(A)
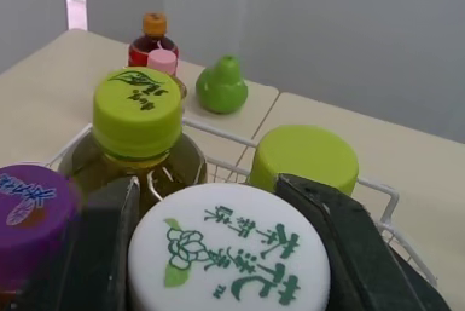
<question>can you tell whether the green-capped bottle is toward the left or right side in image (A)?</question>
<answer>Left</answer>
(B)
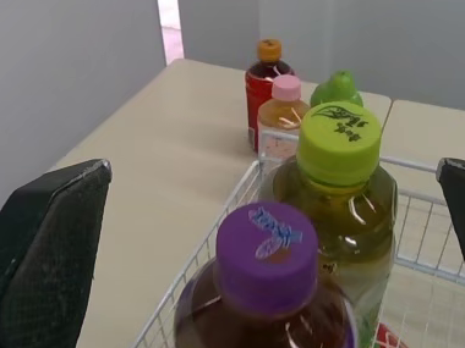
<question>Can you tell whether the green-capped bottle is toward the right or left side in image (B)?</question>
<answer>Right</answer>
